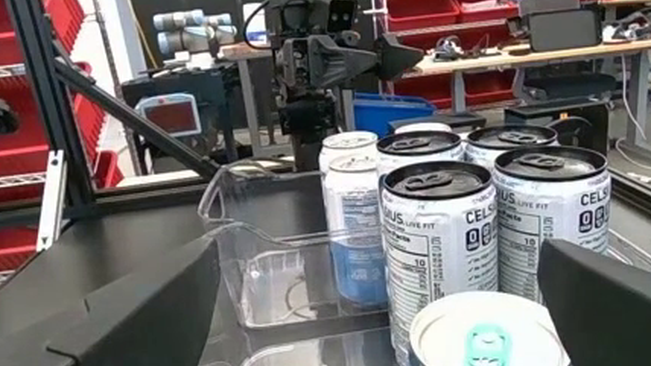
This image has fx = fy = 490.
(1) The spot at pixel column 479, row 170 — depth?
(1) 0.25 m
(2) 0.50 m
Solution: 1
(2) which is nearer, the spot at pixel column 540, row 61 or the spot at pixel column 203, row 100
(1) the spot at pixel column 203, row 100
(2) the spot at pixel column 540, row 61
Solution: 2
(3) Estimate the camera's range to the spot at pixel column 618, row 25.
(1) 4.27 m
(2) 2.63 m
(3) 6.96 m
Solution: 2
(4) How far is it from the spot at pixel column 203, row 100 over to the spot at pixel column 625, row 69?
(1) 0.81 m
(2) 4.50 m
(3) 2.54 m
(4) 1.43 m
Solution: 3
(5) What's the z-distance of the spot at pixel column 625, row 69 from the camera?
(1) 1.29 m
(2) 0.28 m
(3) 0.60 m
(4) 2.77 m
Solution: 4
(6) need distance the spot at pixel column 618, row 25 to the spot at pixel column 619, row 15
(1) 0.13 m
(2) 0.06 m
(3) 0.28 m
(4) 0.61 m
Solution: 3
